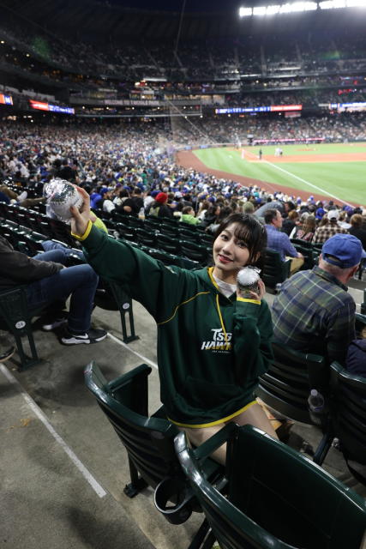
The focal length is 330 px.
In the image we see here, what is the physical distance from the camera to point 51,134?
48.0 metres

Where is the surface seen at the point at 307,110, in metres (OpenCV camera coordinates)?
(26.07, -34.43, 69.69)

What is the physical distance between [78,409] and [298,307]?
217 cm

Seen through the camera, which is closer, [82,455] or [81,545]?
[81,545]

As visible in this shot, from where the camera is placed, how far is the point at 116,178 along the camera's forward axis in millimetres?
19844

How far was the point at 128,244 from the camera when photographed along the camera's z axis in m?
1.87

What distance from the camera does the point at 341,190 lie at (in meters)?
21.6

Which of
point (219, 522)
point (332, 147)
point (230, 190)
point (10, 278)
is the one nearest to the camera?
point (219, 522)

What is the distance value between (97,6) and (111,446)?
7801 centimetres

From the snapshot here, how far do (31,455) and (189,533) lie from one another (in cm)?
128

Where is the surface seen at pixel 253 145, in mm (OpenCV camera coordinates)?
(12648, -23214, 59781)

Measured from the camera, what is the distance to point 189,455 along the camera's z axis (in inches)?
52.7

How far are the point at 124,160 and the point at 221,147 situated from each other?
90.7ft

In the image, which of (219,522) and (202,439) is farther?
(202,439)

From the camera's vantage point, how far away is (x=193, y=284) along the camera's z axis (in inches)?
79.2

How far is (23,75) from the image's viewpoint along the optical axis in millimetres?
42125

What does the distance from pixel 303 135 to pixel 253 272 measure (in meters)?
70.1

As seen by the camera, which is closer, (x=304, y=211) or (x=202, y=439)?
(x=202, y=439)

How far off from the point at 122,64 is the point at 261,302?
81.7m

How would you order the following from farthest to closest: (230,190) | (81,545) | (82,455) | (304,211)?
1. (230,190)
2. (304,211)
3. (82,455)
4. (81,545)

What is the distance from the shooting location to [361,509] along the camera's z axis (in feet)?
3.89

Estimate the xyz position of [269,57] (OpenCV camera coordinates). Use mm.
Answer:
(20115, -50486, 77188)

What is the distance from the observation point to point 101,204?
36.7 ft
